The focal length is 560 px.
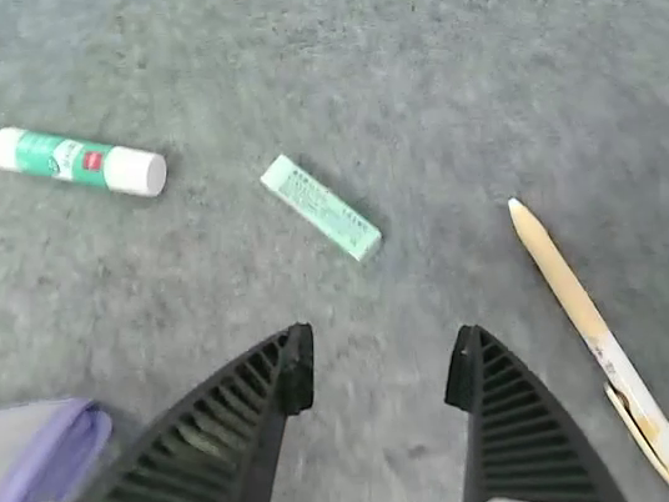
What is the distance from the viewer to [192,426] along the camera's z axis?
0.096 m

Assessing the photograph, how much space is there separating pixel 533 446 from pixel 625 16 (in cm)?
26.6

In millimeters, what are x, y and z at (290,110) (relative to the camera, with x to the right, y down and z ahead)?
(-23, -72, 292)

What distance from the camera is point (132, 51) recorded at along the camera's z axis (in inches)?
12.47

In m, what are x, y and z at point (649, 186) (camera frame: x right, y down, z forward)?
(0.145, -0.030, 0.253)

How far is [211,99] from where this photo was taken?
301 millimetres

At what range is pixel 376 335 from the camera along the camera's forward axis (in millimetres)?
252

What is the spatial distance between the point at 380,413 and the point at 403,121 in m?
0.141

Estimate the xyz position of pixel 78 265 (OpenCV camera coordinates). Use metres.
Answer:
(-0.125, 0.007, 0.283)

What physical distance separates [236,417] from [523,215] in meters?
0.189

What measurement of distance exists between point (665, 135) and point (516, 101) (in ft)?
0.231

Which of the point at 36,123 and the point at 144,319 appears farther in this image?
the point at 36,123

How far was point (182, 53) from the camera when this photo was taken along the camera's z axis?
0.312 metres

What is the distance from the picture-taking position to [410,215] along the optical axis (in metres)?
0.266

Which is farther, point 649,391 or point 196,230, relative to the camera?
point 196,230

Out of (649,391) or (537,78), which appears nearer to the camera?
(649,391)

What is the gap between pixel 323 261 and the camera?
10.45 inches

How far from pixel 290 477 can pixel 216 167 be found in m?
0.152

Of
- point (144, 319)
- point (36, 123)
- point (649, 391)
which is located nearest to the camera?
point (649, 391)

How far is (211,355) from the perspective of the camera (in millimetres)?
260

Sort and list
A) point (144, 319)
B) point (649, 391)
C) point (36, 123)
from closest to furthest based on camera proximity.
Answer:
point (649, 391) < point (144, 319) < point (36, 123)

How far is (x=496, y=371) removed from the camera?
11.3 cm

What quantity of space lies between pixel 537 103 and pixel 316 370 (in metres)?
0.167
